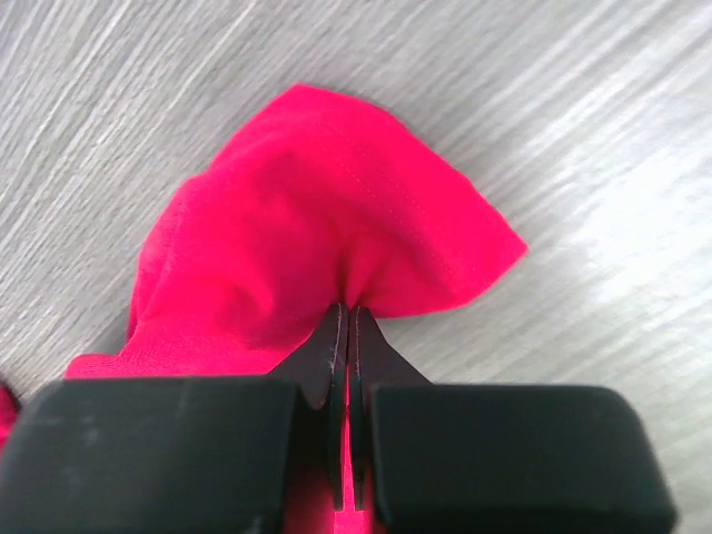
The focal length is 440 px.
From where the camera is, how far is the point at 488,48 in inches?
4.86

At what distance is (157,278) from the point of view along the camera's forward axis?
152mm

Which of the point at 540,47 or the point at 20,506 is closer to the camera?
the point at 20,506

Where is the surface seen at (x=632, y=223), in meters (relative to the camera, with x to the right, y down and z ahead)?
(0.081, -0.013, 0.127)

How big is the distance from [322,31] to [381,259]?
7.2cm

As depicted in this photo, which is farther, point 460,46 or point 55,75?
point 55,75

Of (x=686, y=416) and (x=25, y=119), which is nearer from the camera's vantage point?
(x=686, y=416)

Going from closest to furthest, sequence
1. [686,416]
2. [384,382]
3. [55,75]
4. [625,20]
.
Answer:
[384,382], [625,20], [686,416], [55,75]

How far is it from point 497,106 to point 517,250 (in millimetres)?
43

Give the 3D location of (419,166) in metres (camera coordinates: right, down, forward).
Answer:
(0.019, -0.030, 0.131)

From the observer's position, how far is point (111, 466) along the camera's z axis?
0.031 meters

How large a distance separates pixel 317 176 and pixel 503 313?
0.074 meters

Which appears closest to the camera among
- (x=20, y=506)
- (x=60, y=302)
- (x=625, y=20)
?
(x=20, y=506)

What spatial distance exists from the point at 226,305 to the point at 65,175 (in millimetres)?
86

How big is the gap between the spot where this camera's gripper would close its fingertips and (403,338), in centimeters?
2.0

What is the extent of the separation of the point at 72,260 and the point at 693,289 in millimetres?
222

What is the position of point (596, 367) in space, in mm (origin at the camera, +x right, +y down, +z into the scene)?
(77, 33, 140)

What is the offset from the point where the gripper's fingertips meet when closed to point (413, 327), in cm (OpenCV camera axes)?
(2.2, 0.3, 0.1)

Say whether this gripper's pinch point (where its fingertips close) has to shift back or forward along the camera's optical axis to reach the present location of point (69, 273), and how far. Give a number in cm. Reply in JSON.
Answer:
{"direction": "forward", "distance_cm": 2.9}

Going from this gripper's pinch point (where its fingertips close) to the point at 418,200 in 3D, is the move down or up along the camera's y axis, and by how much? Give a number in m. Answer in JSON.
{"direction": "up", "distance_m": 0.038}

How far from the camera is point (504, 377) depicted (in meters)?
0.147

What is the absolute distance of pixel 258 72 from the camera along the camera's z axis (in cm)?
14.0

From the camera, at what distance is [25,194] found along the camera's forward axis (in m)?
0.174

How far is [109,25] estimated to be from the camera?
14.8 centimetres

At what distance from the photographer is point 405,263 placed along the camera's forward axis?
0.139 m

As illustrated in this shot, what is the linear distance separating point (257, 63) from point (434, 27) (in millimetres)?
57

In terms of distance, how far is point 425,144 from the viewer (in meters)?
0.134
